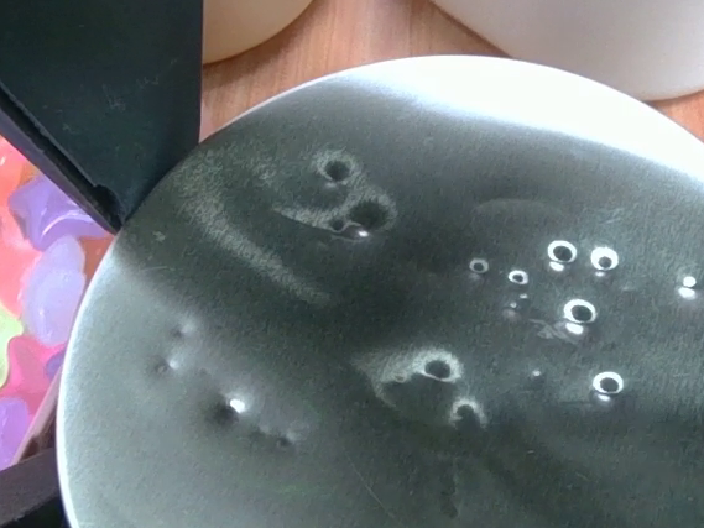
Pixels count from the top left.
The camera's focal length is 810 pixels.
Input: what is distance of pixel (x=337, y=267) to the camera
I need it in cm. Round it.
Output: Looks like 8 centimetres.
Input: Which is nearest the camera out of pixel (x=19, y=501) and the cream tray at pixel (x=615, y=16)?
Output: The nearer one is pixel (x=19, y=501).
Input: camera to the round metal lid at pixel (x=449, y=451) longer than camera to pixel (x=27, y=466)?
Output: no
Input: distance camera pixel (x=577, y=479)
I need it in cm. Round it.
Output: Maybe 7 centimetres.
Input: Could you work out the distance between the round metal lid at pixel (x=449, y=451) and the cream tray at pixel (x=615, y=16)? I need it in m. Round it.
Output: 0.11 metres or so.
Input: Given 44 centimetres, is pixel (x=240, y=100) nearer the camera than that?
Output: yes
